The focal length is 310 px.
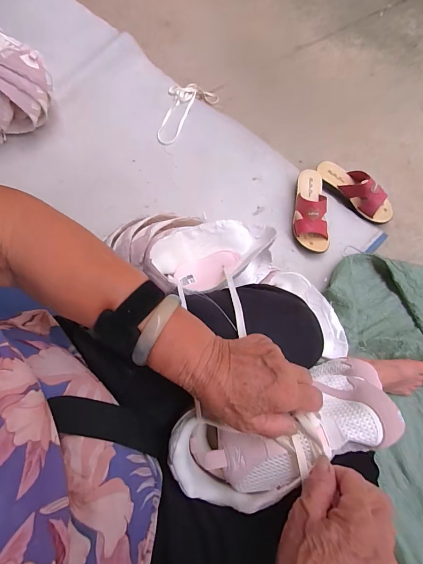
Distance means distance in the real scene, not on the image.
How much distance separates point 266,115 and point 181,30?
0.424 metres

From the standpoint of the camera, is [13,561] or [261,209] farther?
[261,209]

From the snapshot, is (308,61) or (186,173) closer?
(186,173)

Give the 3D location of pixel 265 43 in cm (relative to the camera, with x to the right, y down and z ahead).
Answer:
(18.0, -79.1, 104.6)

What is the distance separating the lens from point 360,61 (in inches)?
40.47

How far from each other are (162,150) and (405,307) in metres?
0.771

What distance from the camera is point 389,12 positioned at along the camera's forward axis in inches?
43.06

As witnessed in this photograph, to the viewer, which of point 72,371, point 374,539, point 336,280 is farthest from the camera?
point 336,280

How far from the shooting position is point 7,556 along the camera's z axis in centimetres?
15.5

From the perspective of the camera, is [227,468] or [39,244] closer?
[39,244]

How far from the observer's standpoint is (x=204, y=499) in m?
0.310

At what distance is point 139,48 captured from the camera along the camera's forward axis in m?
0.985

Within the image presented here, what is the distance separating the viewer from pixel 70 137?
923 mm

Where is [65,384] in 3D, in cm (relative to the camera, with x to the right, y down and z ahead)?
(-12.7, 8.9, 27.3)

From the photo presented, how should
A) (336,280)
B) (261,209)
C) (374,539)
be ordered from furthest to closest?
(261,209), (336,280), (374,539)

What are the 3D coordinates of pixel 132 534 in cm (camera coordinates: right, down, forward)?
(-6.5, 20.7, 25.8)

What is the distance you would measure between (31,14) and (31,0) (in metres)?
0.041

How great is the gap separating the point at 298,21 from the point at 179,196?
792 mm

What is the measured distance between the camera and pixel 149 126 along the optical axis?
0.929m

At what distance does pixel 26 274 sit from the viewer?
0.237m

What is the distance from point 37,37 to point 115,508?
1488 mm

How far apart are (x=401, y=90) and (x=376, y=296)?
0.688 metres

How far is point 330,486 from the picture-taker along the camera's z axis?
26.0 centimetres
